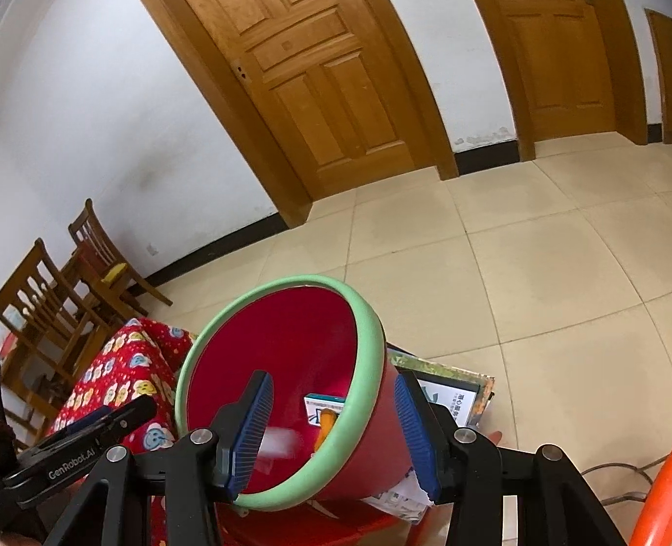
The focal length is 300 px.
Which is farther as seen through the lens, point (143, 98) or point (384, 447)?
point (143, 98)

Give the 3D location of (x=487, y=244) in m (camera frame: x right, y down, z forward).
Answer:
(0.533, -0.111, 0.974)

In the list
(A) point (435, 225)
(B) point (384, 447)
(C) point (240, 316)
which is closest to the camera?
(B) point (384, 447)

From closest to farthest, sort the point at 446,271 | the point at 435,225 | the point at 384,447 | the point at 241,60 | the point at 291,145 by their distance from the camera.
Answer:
1. the point at 384,447
2. the point at 446,271
3. the point at 435,225
4. the point at 241,60
5. the point at 291,145

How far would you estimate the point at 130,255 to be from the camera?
6.652 feet

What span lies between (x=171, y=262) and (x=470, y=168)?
205.8 cm

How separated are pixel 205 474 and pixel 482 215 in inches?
48.78

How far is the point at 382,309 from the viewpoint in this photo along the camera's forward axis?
0.984m

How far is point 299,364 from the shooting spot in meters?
0.409

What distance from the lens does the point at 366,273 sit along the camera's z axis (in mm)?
1155

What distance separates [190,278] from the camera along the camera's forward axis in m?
1.934

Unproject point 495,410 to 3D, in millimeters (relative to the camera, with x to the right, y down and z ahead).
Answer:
(370, 309, 574)

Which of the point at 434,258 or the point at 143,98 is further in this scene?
the point at 143,98

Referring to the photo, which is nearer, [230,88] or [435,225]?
[435,225]

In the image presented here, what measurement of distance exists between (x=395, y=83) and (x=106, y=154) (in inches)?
69.84

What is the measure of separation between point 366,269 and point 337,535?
0.993 meters

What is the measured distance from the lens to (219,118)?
51.24 inches

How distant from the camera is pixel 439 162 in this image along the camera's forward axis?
1356mm

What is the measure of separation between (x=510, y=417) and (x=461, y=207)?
894 millimetres

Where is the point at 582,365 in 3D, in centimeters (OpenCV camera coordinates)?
(60.1, 20.8, 52.7)

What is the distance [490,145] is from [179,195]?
1744 millimetres

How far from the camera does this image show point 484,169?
4.337 ft

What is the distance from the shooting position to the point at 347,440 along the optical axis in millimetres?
174
